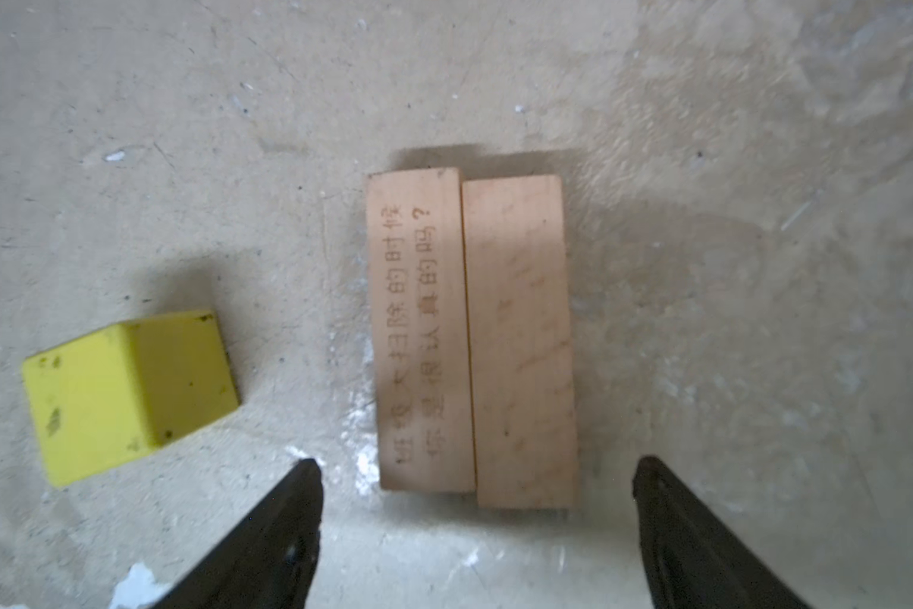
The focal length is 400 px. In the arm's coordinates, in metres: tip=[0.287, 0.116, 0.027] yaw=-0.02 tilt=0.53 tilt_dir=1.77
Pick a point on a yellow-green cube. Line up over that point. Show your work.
Yellow-green cube: at (134, 383)
Spot straight below the gripper: (474, 475)
Offset right in the image ~ -0.076 m
Offset up in the image ~ 0.023 m
Image right, in the arm's axes = (cos(yaw), sin(yaw)) = (cos(-0.02), sin(-0.02)) = (1.000, -0.020)
Image up, in the arm's axes = (-sin(yaw), cos(yaw)) = (0.020, 1.000)
Move = offset right * image right + offset up * image up = -0.076 * (1.000, -0.020) + 0.023 * (0.020, 1.000) = (-0.076, 0.025) m
New position = tip + move = (0.287, 0.116) + (-0.076, 0.025) = (0.211, 0.141) m
Length of the move = sqrt((-0.076)**2 + 0.025**2) = 0.080 m
Lined up already (within 0.02 m)? 0.080 >= 0.02, so no
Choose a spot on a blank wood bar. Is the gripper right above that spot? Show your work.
Blank wood bar: at (515, 209)
Spot straight below the gripper: (474, 475)
Offset right in the image ~ 0.011 m
Offset up in the image ~ 0.061 m
Image right, in the arm's axes = (cos(yaw), sin(yaw)) = (cos(-0.02), sin(-0.02)) = (1.000, -0.020)
Image up, in the arm's axes = (-sin(yaw), cos(yaw)) = (0.020, 1.000)
Move = offset right * image right + offset up * image up = 0.011 * (1.000, -0.020) + 0.061 * (0.020, 1.000) = (0.012, 0.061) m
New position = tip + move = (0.287, 0.116) + (0.012, 0.061) = (0.299, 0.177) m
Length of the move = sqrt(0.012**2 + 0.061**2) = 0.062 m
Lined up (within 0.02 m)? 0.062 >= 0.02, so no
